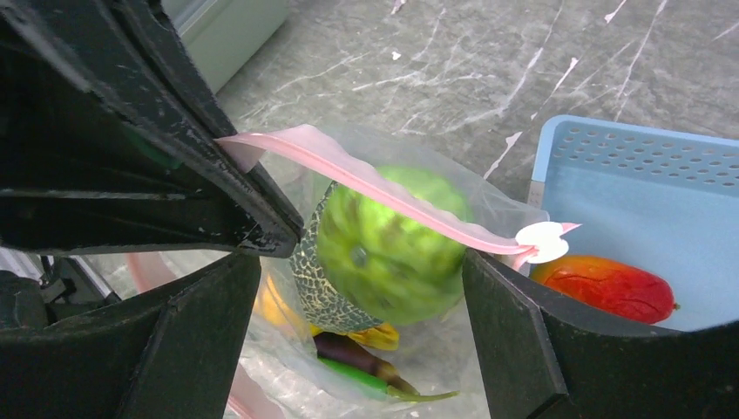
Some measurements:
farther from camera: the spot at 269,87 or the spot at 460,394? The spot at 269,87.
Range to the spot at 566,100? 0.417 metres.
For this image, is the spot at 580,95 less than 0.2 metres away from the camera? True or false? False.
